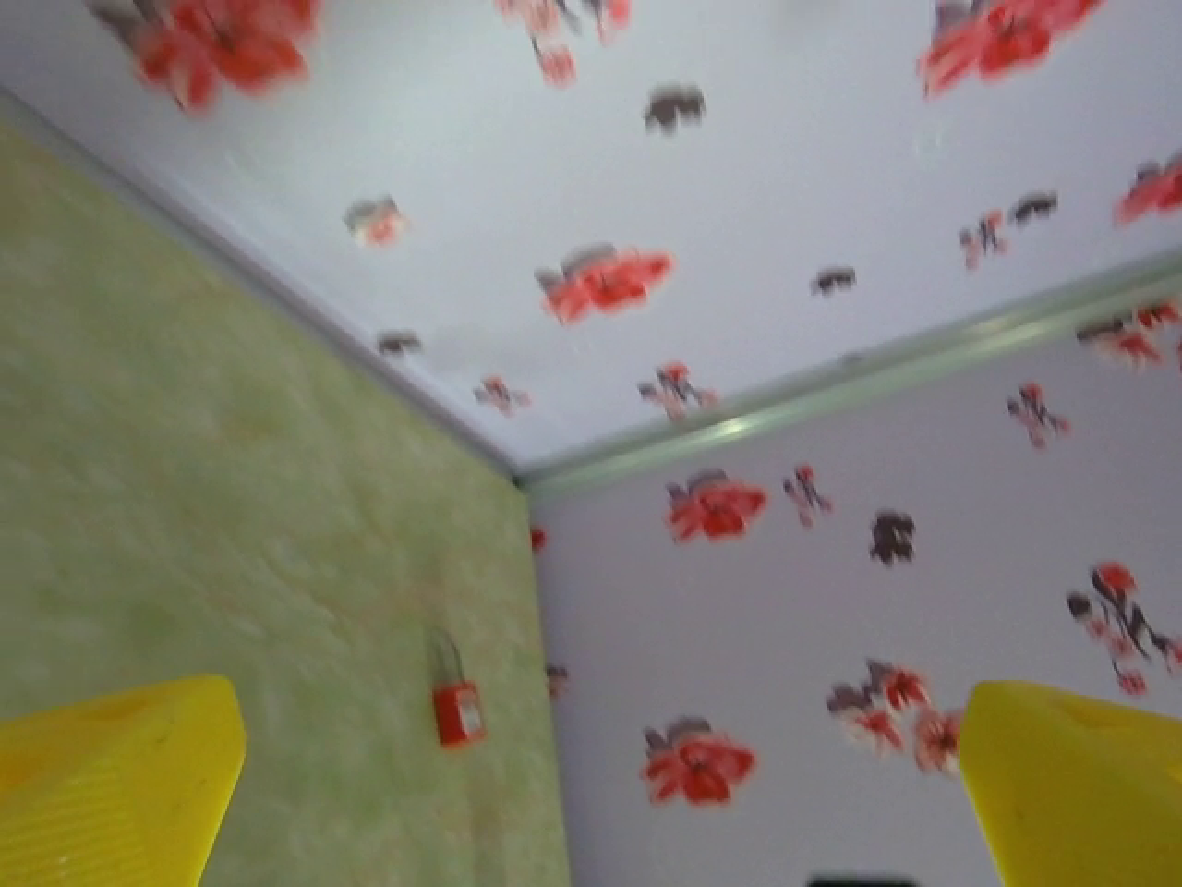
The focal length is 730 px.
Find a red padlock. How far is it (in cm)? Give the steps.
Position in the image: (457, 701)
Edge pixels: (441, 630), (464, 744)
Span in pixels = sqrt((464 - 441)^2 + (744 - 630)^2) = 116 px
Physical span: about 9.8 cm
Depth = focal length * physical span / span in pixels = 730 * 9.8 / 116 = 61.7 cm
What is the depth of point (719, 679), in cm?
77.0
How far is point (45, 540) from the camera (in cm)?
33.7
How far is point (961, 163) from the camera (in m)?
0.581
